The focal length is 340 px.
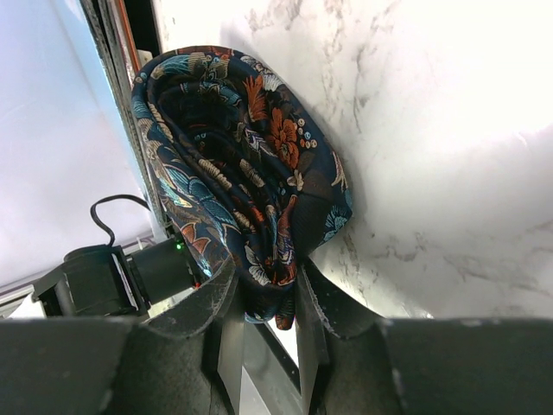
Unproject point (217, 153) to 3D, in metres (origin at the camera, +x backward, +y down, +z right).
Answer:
(-0.144, -0.023, -0.025)

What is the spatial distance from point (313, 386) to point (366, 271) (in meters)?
0.058

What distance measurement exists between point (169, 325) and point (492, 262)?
0.077 m

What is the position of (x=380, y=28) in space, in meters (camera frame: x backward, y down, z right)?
(-0.086, -0.046, 0.027)

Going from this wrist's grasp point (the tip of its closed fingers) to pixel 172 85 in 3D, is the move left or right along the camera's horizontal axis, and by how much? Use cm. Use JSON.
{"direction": "left", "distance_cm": 4.0}

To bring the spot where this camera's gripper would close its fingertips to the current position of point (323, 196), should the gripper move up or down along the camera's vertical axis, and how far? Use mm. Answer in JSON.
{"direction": "up", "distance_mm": 25}

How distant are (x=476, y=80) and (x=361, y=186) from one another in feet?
0.161

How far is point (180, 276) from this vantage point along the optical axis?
0.368 metres

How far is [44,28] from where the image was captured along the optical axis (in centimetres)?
45.2

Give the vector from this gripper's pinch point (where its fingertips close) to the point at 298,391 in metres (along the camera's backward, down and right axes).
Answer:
(-0.108, 0.119, 0.020)

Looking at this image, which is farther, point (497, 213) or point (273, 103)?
point (273, 103)

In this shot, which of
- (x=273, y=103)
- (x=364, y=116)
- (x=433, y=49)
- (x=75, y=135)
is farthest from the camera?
(x=75, y=135)

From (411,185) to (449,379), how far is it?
72mm

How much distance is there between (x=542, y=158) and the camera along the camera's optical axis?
6.5 centimetres

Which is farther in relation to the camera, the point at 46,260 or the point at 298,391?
the point at 46,260

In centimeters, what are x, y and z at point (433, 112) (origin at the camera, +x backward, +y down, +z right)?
(-8.1, -2.3, 3.8)

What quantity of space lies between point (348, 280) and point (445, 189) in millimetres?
66

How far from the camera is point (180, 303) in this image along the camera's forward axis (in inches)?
3.48

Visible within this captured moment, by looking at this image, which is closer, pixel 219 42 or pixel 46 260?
pixel 219 42

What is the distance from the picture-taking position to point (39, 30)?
450 millimetres

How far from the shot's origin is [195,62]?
0.453ft

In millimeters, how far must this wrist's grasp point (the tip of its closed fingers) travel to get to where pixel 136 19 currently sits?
194

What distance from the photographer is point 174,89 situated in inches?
5.42

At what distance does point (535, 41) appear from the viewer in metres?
0.060

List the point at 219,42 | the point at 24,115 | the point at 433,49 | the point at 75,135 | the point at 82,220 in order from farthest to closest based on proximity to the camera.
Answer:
the point at 82,220 → the point at 75,135 → the point at 24,115 → the point at 219,42 → the point at 433,49

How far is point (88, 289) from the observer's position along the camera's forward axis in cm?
31.6
